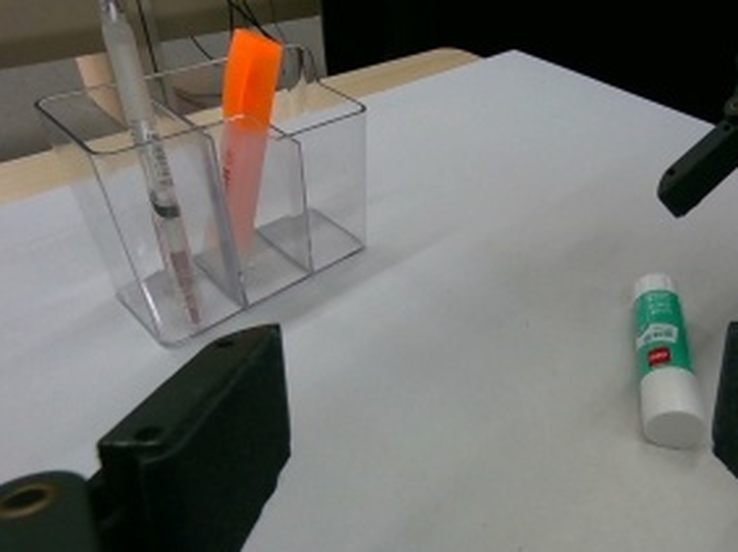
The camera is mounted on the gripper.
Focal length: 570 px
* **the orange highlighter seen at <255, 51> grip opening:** 18 millimetres.
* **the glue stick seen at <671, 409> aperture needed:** 23 millimetres.
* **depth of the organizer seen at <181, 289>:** 256 millimetres.
